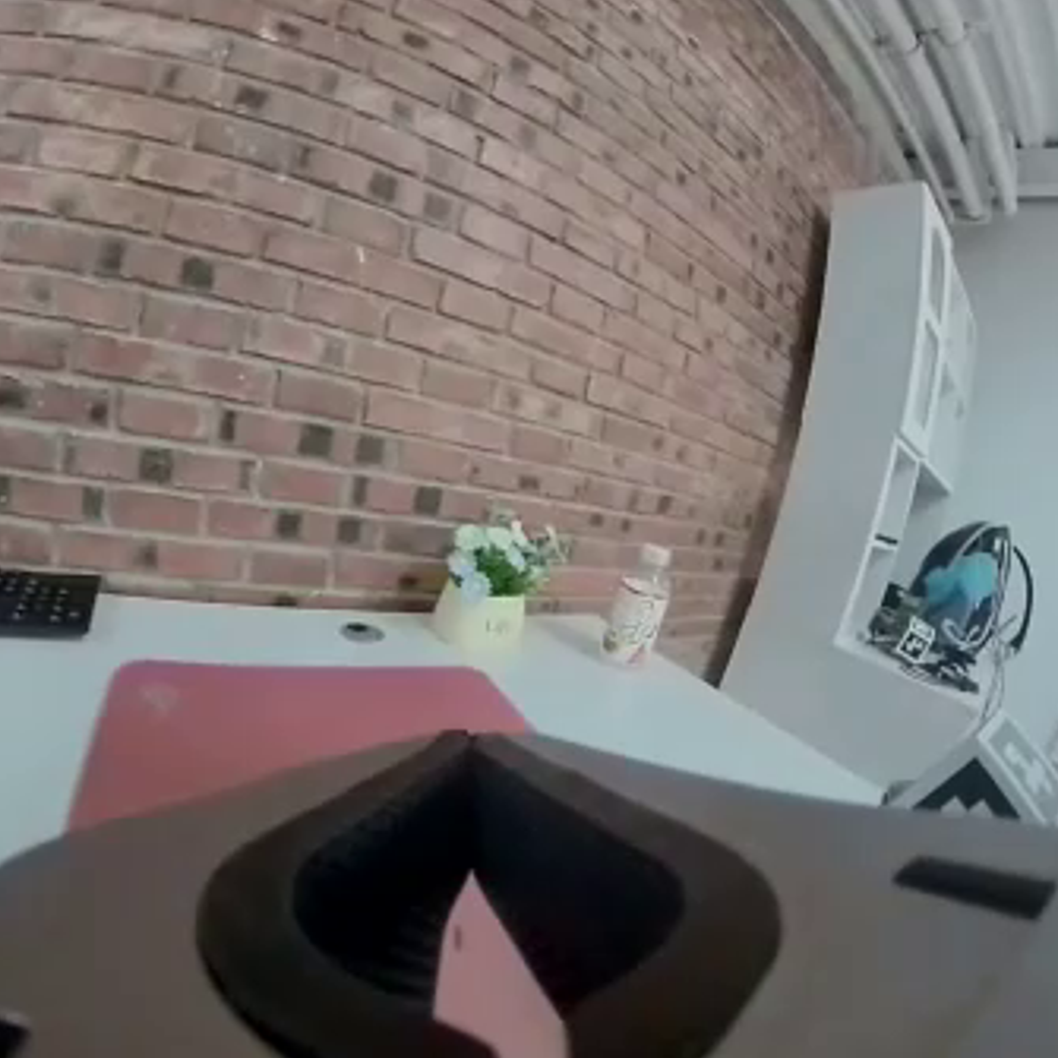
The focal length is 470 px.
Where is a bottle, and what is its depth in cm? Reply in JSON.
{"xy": [639, 607], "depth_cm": 63.2}
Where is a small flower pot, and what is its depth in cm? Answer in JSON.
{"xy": [468, 623], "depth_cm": 61.6}
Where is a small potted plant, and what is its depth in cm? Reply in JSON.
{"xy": [497, 563], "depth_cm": 59.1}
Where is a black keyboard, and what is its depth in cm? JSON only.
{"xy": [26, 607], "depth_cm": 37.6}
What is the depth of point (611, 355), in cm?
80.4
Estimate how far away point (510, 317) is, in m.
0.69
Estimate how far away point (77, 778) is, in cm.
24.8
